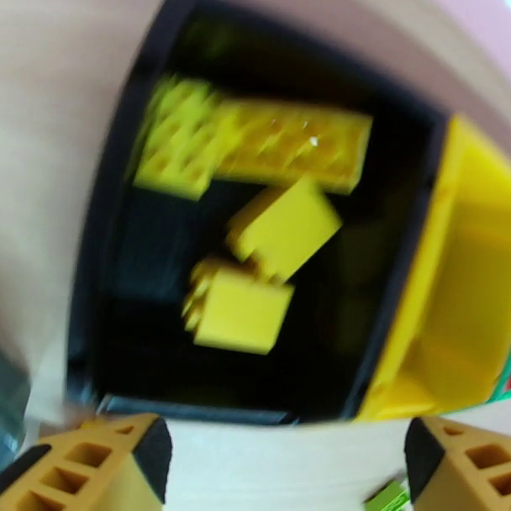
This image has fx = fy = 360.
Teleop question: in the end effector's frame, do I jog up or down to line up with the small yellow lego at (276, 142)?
Up
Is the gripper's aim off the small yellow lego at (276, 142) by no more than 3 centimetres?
No
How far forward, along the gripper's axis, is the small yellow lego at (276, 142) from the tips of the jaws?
4.0 inches
